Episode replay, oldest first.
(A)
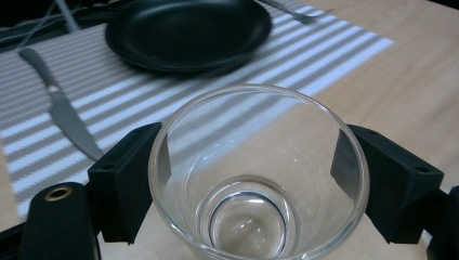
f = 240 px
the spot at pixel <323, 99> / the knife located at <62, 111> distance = 26.6 centimetres.
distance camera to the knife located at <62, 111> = 23.2 centimetres.
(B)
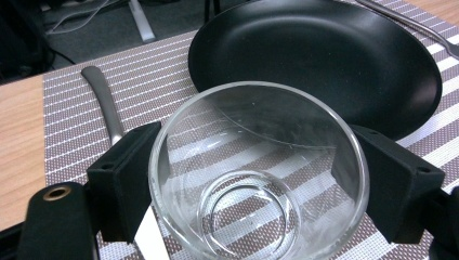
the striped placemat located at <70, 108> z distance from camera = 21.2 centimetres.
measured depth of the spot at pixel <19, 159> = 18.2 centimetres.
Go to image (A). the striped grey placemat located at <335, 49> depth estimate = 30.8 centimetres.
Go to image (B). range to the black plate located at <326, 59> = 23.1 centimetres.
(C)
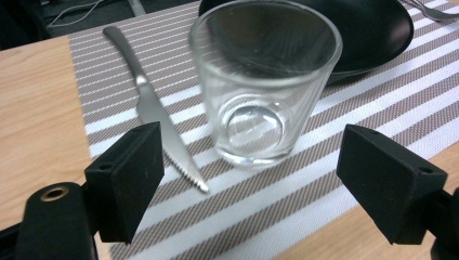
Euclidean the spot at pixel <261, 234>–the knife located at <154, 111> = 12.6 centimetres.
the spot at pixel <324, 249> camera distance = 13.4 centimetres.
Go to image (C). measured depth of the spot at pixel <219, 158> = 17.1 centimetres.
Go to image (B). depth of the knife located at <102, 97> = 21.1 centimetres.
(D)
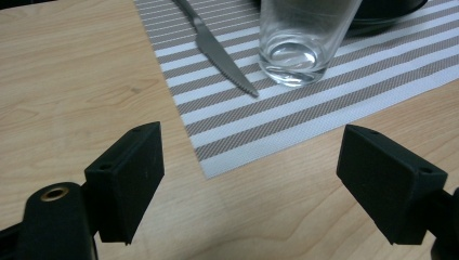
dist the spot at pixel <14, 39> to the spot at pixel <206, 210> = 28.2 centimetres.
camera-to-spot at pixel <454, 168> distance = 16.3 centimetres.
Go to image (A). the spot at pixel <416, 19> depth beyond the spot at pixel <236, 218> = 23.2 centimetres.
